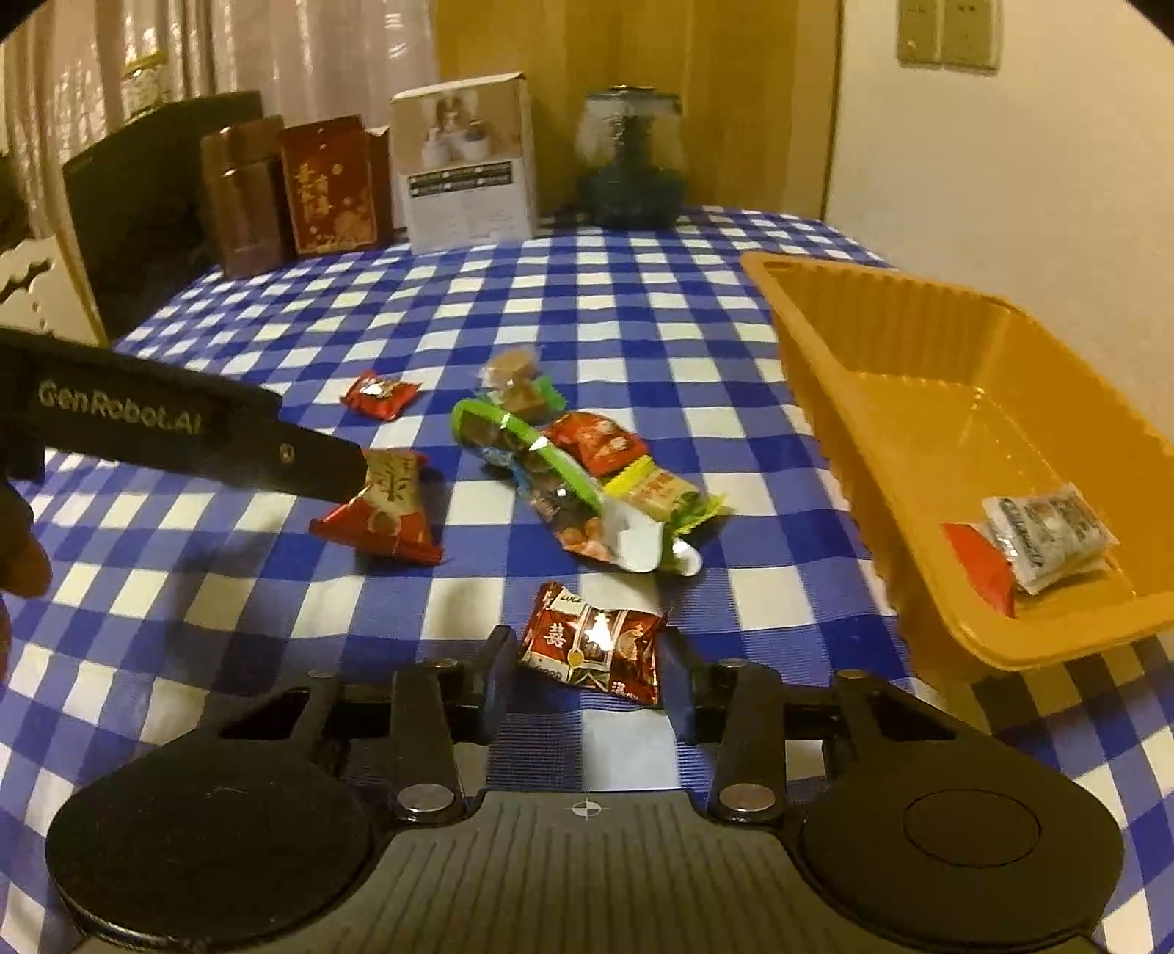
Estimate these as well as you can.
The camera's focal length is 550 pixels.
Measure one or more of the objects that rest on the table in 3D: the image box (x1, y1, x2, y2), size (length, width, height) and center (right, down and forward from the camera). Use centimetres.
1. red snack packet: [519, 581, 665, 705], [4.0, 2.3, 3.2], [0.3, 5.3, 15.6] cm

